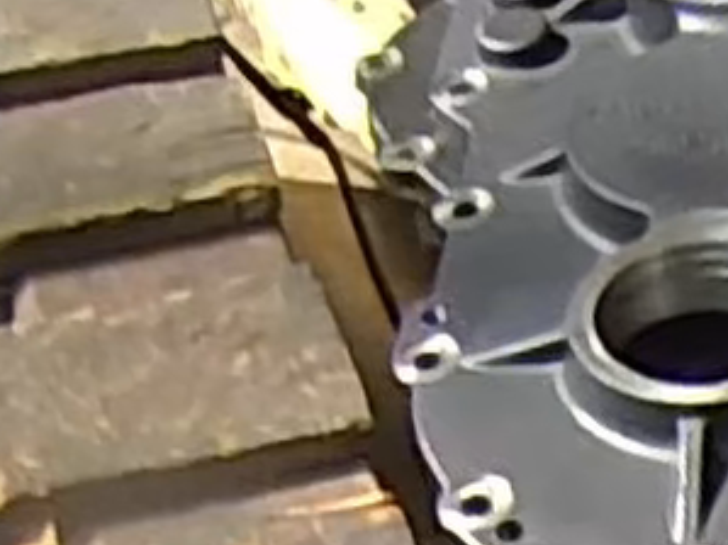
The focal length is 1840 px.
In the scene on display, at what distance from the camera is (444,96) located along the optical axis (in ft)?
2.54

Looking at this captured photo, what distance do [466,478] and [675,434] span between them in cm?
6.8

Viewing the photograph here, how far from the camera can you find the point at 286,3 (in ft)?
3.25

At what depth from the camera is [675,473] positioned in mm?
579

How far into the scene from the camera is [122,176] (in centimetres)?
73.6

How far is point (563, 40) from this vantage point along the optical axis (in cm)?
78.8

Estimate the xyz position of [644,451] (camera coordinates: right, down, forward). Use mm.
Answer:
(90, 57, 589)

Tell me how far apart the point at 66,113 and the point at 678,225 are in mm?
272

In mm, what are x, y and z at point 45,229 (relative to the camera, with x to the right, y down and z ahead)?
(-125, -17, 721)

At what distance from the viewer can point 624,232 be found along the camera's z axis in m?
0.65

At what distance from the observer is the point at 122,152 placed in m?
0.75

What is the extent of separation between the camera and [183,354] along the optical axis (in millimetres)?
665

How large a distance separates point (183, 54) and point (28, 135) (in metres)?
0.09

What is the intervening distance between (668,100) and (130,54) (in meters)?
0.26

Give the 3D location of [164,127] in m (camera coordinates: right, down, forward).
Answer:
(-0.082, -0.059, 0.754)

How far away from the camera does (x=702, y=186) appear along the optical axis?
0.66 m

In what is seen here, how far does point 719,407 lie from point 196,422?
0.18 meters
